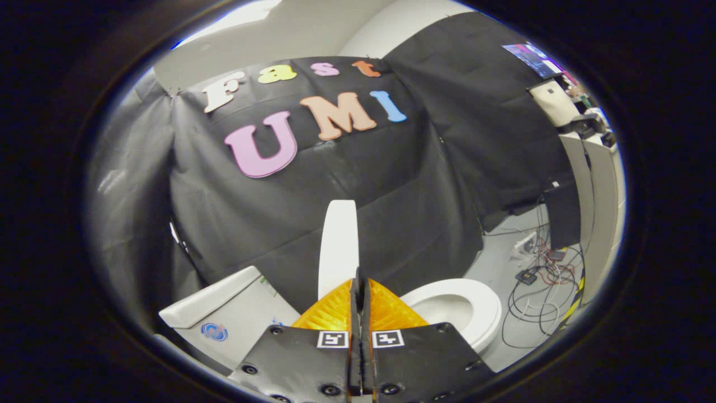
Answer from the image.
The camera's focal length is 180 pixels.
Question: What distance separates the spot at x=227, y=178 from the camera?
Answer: 0.613 m or so.

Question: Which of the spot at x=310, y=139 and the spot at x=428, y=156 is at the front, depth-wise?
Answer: The spot at x=310, y=139 is nearer the lens.

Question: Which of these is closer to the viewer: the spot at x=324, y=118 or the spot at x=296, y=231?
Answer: The spot at x=296, y=231 is closer to the camera.

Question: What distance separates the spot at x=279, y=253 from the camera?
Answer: Roughly 0.645 m from the viewpoint.

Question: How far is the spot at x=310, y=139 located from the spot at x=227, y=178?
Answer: Approximately 0.428 m.

